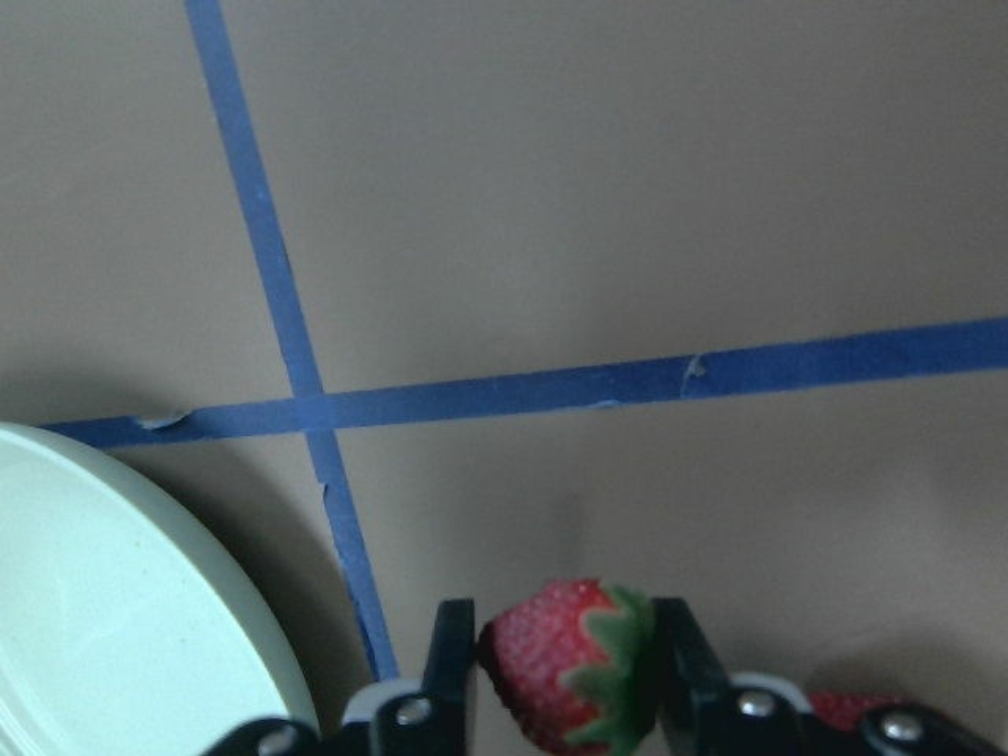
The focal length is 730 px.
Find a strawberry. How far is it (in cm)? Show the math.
Position in the image: (564, 657)
Opposite edges: (485, 667), (652, 667)
Apparent span = 652 - 485 = 167 px
Physical span: about 3.0 cm
Distance = focal length * physical span / apparent span = 730 * 3.0 / 167 = 13.1 cm
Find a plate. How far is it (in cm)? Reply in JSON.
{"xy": [145, 646], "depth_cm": 23.6}
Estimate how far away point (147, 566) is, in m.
0.22
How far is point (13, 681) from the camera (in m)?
0.27
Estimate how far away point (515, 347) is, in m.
0.16
